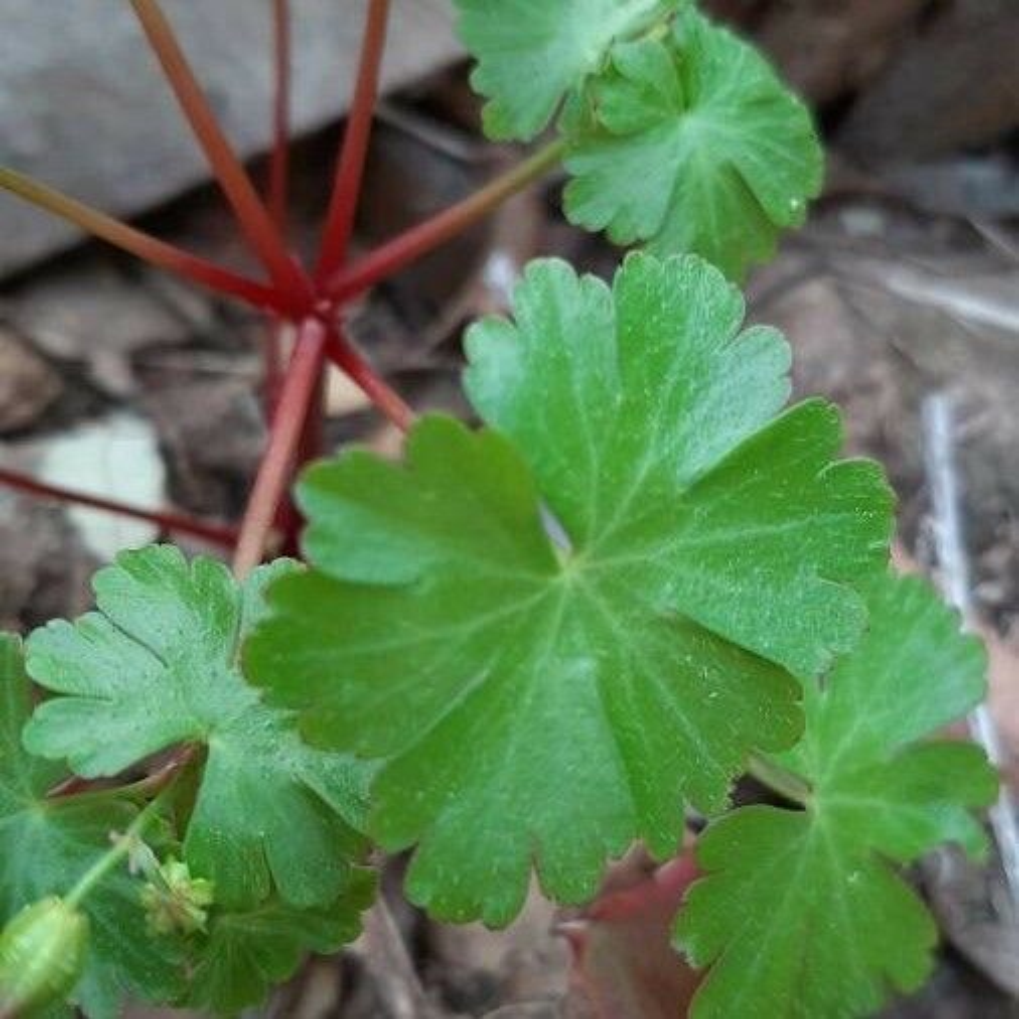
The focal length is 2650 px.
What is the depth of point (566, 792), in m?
0.18
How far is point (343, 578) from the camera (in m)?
0.17
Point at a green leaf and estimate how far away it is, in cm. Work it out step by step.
Location: (580, 613)
Opposite edges: (381, 836), (768, 335)
Size in the image = sqrt((768 - 381)^2 + (836 - 335)^2) = 633 px
Real size: about 4.3 cm
Depth = focal length * real size / size in the image = 2650 * 4.3 / 633 = 18.0 cm
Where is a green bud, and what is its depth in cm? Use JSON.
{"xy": [176, 899], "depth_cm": 17.5}
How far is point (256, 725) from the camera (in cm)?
18.3
